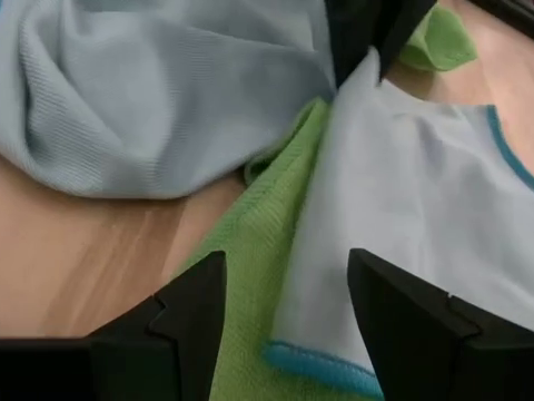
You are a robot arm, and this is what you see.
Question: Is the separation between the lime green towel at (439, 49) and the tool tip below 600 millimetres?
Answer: yes

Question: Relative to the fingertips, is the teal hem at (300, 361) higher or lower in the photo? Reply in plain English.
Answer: In the photo, the teal hem at (300, 361) appears lower than the fingertips.

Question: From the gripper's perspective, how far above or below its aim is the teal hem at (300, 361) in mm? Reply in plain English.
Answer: In the gripper's frame, the teal hem at (300, 361) sits relative to its pointing line, up or down, at 23 millimetres down.

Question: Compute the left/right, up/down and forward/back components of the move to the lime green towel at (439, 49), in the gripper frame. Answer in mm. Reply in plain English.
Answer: Using the gripper's own axes, the move from the fingertips to the lime green towel at (439, 49) is 132 millimetres right, 69 millimetres up and 201 millimetres forward.

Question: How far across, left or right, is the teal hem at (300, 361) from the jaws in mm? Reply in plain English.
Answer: Taken left-right from the claw, the teal hem at (300, 361) is located 3 millimetres right.

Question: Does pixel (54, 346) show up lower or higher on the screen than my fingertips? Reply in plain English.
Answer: In the camera image, pixel (54, 346) appears lower than the fingertips.

